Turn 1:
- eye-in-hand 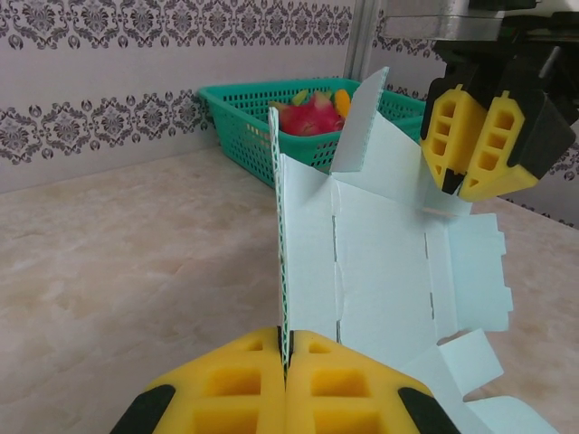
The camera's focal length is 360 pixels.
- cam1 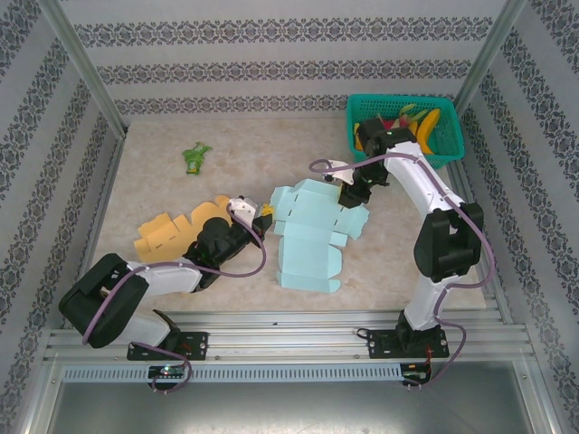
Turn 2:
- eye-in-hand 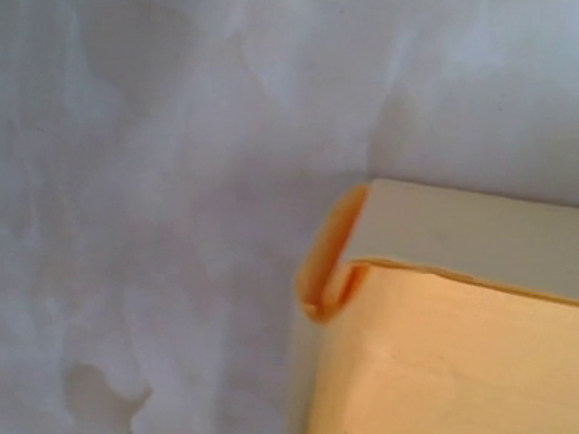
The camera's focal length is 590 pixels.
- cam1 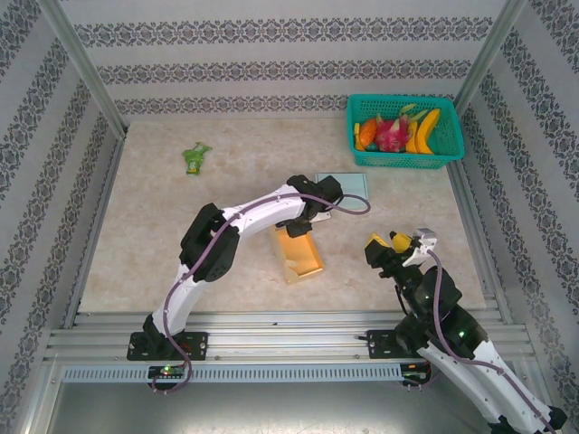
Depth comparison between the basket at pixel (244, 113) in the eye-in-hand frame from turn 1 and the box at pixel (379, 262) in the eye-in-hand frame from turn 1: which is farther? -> The basket.
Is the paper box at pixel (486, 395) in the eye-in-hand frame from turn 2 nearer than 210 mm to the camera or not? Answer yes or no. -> Yes.
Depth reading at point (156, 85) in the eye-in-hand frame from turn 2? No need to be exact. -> 116 mm.
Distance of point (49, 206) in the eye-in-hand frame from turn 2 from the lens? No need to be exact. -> 136 mm.
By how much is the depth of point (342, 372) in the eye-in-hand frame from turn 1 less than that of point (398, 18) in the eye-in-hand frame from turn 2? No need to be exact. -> 31 mm.
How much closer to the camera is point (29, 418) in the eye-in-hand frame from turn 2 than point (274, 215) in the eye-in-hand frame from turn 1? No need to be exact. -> 293 mm.
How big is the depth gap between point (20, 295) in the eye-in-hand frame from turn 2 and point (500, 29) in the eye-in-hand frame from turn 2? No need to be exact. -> 53 mm.
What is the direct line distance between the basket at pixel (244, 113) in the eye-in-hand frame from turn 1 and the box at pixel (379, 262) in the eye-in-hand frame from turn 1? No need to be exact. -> 345 mm.
